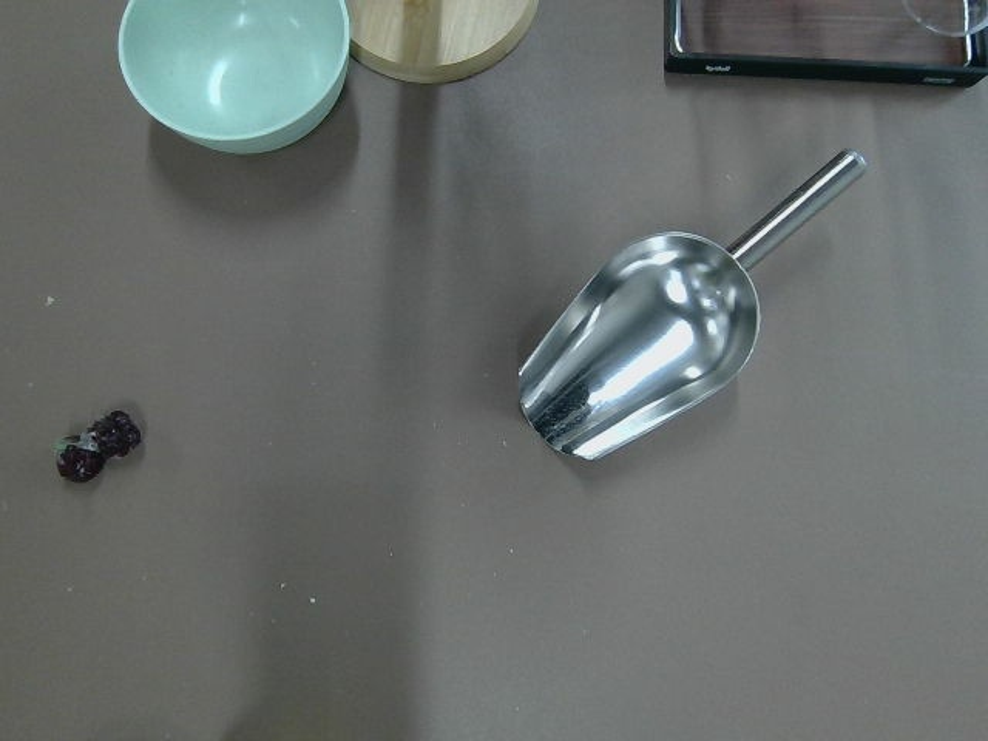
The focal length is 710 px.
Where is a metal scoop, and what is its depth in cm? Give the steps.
Position in the image: (649, 348)
Endpoints: (645, 239), (754, 348)
Span in the image = sqrt((754 - 645)**2 + (348 - 239)**2) = 154 px
Physical span ~ 8.7 cm
Distance from the camera = focal length * physical span / span in the image = 710 * 8.7 / 154 = 40.1 cm
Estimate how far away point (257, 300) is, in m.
0.444
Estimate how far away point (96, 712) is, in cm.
39.9
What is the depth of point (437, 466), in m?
0.427
